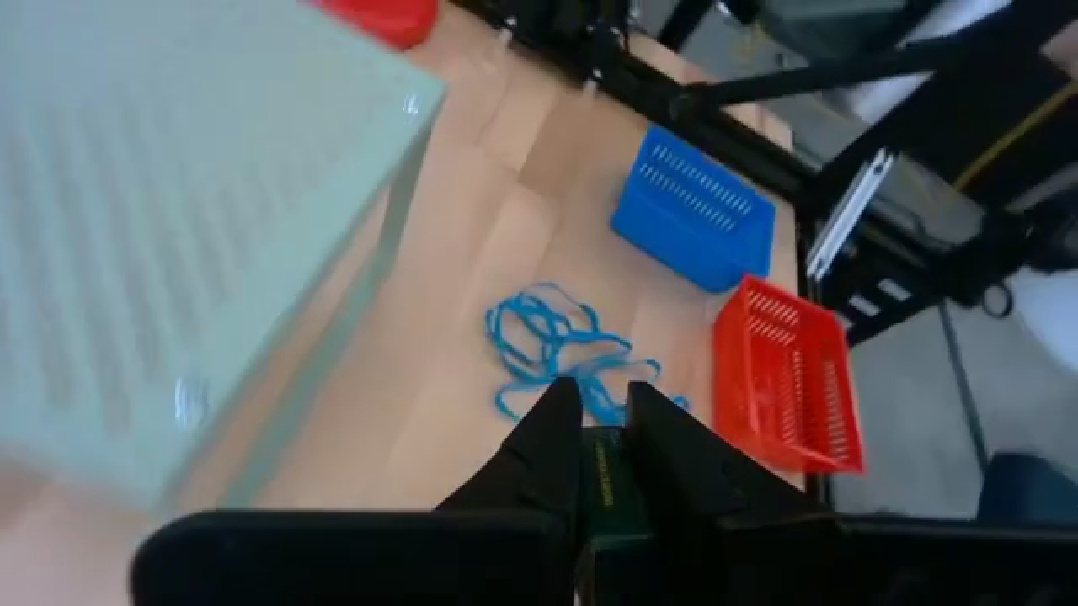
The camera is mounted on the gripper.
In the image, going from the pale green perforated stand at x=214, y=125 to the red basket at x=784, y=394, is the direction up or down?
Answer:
Down.
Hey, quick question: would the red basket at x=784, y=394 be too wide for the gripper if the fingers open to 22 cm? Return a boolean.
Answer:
False
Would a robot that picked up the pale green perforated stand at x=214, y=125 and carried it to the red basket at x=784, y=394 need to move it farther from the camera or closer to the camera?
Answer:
Farther.
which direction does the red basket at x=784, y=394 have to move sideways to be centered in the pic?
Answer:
Left.
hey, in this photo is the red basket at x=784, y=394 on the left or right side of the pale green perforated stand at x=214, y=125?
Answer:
Right.
